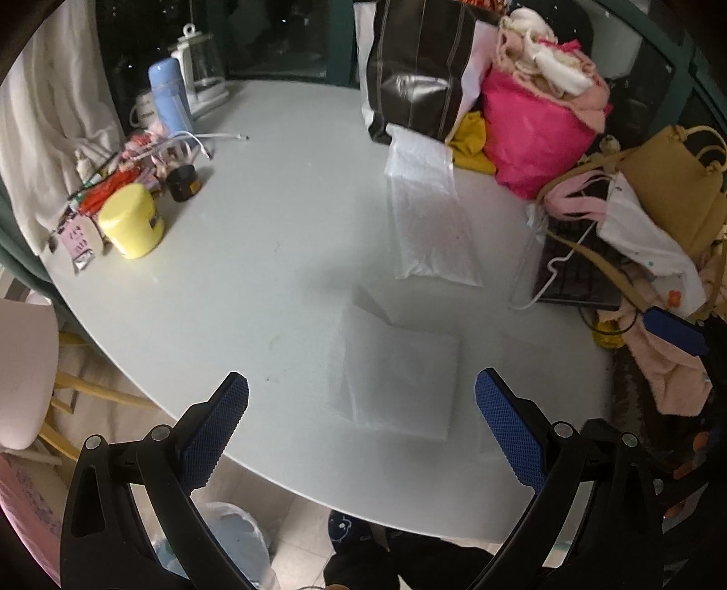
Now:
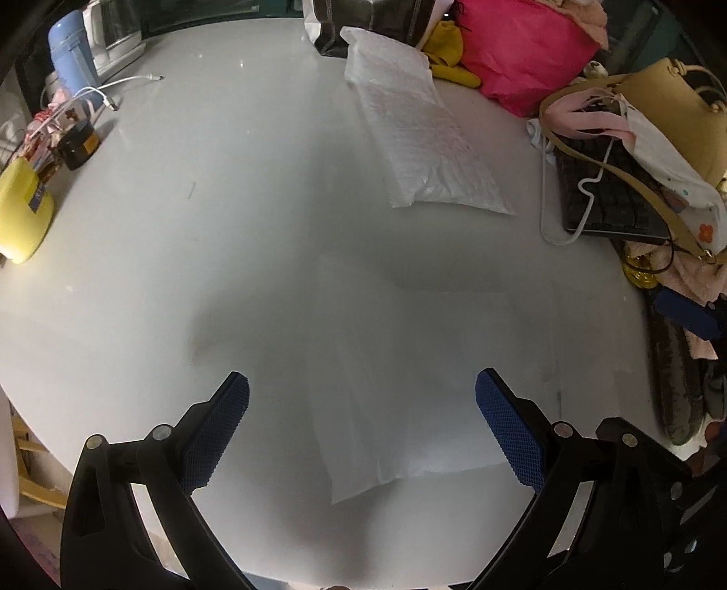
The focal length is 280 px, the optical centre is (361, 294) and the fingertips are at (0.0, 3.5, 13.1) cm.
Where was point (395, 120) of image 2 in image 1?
[411, 213]
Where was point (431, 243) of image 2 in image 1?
[416, 301]
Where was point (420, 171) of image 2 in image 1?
[415, 256]
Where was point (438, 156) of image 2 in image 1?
[431, 245]
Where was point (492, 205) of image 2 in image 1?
[465, 280]
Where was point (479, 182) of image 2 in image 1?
[457, 264]
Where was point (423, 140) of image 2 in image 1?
[425, 230]
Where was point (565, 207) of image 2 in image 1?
[537, 280]
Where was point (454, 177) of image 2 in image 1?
[437, 261]
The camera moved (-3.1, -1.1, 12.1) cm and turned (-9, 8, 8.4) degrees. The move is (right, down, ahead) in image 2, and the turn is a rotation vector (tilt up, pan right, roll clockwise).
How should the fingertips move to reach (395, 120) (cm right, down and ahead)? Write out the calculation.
Same point in image 1: (411, 213)
Lens distortion: too large to triangulate
Estimated depth ≈ 20.2 cm
Right of the camera ≈ 2.9 cm
Down from the camera ≈ -14.6 cm
Offset = (right, down, depth) − fingertips = (2.9, -14.6, 20.2) − (0.0, 3.5, 13.1) = (2.9, -18.1, 7.1) cm
Between the fingers? no
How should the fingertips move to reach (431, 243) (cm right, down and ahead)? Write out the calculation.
Same point in image 1: (416, 301)
Lens distortion: small
With the camera's turn undone = (416, 301) rotated by (9, -8, -8.4) degrees = (374, 252)
Shift in x = 374 − 431 = -57 px
Pixels from centre = 374 − 361 = 13 px
Depth = (focal length × move right − pixels from centre × move ahead) ÷ shift = (280 × (-3.1) − 13 × 12.1) ÷ (-57) = (-868 − 157.3) ÷ (-57) = -1025.3 ÷ (-57) = 18.0 cm
Right of the camera ≈ 4.6 cm
Down from the camera ≈ -3.4 cm
Offset = (right, down, depth) − fingertips = (4.6, -3.4, 18.0) − (0.0, 3.5, 13.1) = (4.6, -6.9, 4.9) cm
Between the fingers? no
